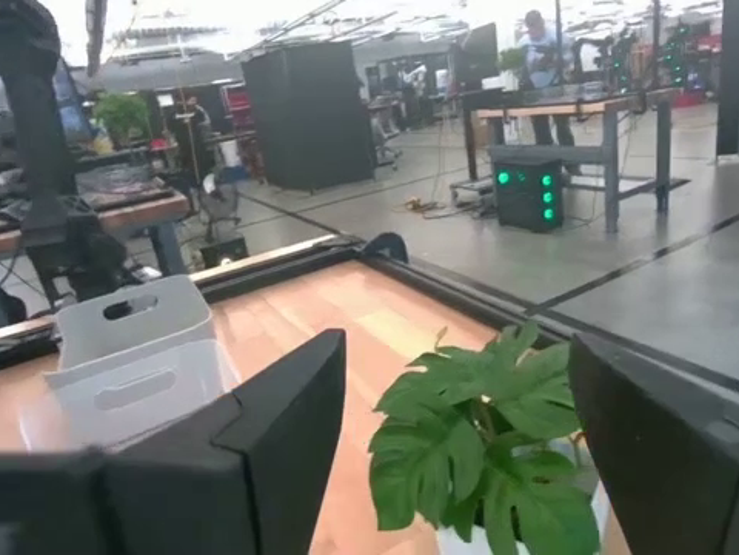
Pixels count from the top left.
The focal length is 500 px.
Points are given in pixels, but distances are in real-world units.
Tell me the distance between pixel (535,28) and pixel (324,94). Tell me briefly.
That's roughly 1.89 m.
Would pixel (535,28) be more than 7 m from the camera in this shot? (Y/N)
N
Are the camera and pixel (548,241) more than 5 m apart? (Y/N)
N
